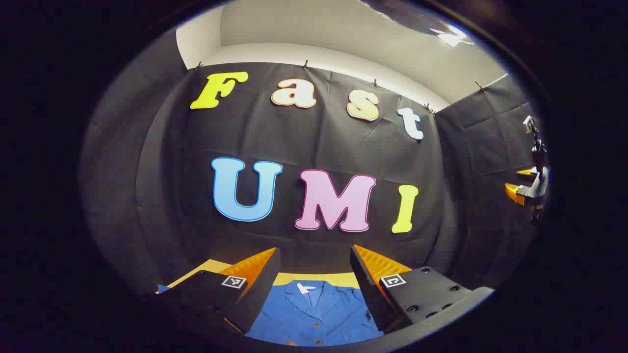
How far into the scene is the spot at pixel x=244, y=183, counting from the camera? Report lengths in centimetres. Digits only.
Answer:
60.6
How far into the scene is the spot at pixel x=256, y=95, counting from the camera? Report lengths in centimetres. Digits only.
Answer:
60.9
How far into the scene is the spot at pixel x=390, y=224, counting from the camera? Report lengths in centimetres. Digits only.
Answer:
71.1
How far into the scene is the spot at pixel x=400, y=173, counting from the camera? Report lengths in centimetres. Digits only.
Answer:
71.6
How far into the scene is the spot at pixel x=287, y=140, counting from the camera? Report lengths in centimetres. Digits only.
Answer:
63.1
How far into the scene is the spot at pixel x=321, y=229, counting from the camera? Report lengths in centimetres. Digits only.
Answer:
65.2
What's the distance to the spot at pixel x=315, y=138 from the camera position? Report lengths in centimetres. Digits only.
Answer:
64.5
